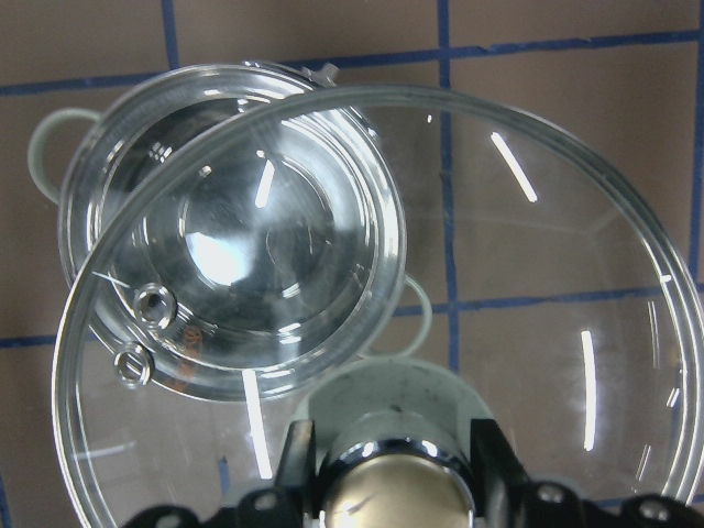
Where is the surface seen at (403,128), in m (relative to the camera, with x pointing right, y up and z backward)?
(0.045, 0.125, -0.471)

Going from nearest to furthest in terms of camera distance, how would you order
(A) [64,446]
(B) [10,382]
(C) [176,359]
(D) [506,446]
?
(D) [506,446] → (A) [64,446] → (C) [176,359] → (B) [10,382]

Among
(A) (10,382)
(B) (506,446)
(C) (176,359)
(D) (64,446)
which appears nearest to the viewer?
(B) (506,446)

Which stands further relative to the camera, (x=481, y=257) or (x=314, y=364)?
(x=481, y=257)

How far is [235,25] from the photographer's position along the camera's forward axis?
1.482ft

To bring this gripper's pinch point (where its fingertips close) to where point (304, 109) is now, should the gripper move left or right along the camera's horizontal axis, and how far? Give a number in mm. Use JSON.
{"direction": "left", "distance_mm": 29}

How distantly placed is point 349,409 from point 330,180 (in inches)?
8.76

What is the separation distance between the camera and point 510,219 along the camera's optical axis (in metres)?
0.49

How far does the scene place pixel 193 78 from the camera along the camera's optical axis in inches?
13.12

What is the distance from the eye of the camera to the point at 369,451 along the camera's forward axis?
0.434 feet

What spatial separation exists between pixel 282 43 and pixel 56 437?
1.231ft

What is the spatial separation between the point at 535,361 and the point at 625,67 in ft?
0.95

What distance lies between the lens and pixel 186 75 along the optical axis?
0.33 m

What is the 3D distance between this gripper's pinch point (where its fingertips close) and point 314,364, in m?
0.21

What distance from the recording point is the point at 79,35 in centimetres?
45.2

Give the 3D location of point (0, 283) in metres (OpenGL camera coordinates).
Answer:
(-0.344, -0.019, -0.495)

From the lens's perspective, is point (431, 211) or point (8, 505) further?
point (8, 505)

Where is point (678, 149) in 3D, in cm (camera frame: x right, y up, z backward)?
(30.3, 10.8, -47.8)

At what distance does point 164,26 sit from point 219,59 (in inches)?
2.15

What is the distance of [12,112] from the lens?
46.4 centimetres

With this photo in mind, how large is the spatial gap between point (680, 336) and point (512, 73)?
341 millimetres

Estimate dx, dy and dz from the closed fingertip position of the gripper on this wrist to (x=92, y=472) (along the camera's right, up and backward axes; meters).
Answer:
(-0.112, -0.022, -0.036)

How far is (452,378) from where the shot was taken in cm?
15.6

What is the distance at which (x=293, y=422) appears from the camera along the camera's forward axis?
0.508 feet

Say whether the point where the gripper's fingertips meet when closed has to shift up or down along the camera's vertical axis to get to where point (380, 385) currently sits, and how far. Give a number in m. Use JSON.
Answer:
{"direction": "up", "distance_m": 0.022}

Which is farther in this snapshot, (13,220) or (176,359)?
(13,220)
